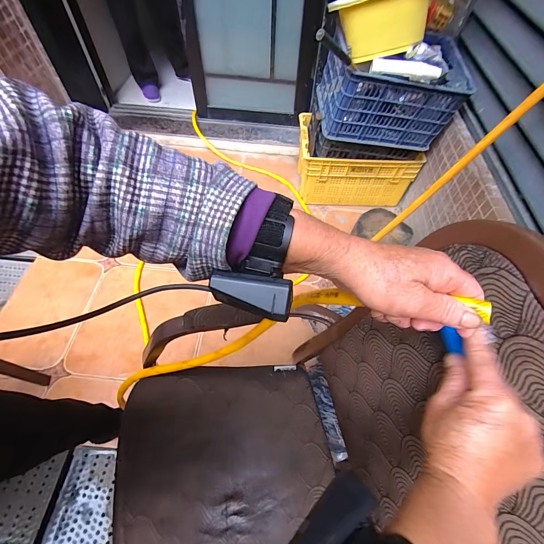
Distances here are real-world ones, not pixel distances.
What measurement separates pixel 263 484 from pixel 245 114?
1.986m

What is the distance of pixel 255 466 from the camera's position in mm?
568

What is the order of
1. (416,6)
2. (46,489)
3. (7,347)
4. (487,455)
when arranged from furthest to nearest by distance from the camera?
(7,347) → (416,6) → (46,489) → (487,455)

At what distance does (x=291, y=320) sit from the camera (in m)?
1.111

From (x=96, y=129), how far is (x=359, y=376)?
18.78 inches

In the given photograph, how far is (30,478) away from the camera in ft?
2.753

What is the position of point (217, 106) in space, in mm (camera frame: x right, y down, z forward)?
(-353, -1081, 1917)

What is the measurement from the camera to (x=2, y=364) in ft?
2.763

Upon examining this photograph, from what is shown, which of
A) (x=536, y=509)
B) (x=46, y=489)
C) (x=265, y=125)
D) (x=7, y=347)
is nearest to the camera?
(x=536, y=509)

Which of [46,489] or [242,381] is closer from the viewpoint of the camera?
[242,381]

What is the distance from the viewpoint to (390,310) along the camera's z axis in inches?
9.18

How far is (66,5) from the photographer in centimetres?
152.1

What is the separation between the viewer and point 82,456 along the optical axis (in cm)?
87.5

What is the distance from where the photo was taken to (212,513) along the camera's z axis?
20.71 inches

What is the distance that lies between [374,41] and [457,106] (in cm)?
38.3

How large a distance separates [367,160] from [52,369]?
1.492 meters

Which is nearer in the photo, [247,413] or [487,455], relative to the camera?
[487,455]

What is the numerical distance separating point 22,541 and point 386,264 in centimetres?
114.8

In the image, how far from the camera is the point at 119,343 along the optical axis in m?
1.099

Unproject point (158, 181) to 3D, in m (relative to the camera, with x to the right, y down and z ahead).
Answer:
(-0.082, -0.065, 0.213)

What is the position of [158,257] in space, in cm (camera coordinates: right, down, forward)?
(-9.6, -1.3, 24.8)

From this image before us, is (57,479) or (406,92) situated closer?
(57,479)

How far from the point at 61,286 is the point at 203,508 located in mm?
1063
